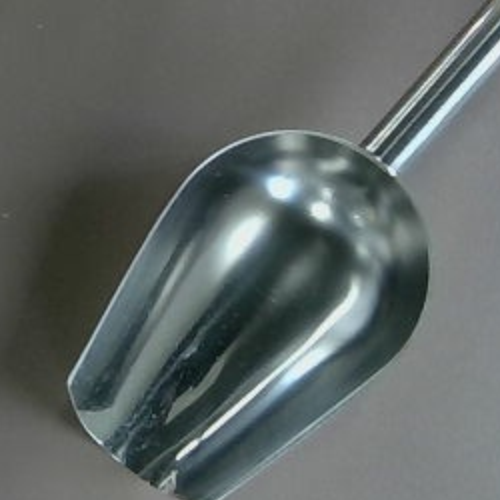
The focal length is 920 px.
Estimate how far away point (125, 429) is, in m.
0.348
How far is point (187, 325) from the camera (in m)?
0.344
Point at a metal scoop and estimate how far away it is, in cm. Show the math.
Location: (277, 281)
Edges: (260, 135), (424, 299)
Apparent span = √((424 − 260)² + (299 − 135)²) = 232 px
Physical span ≈ 8.1 cm
Depth = focal length × physical span / apparent span = 920 × 8.1 / 232 = 32.1 cm
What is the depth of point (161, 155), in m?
0.369
